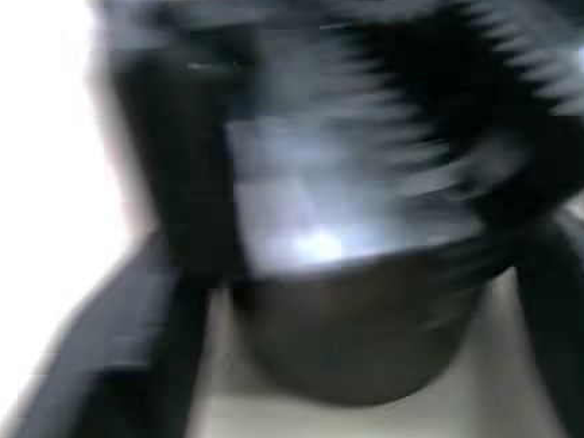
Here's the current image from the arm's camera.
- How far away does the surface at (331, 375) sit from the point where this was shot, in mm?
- Approx. 84mm.
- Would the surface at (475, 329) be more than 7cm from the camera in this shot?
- Yes.
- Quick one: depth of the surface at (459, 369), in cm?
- Approx. 9.2cm.
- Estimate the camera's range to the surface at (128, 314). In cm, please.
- Approx. 6.6cm.
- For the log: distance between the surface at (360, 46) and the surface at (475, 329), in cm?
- Approx. 6.2cm.
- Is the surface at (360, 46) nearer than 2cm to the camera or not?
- No.
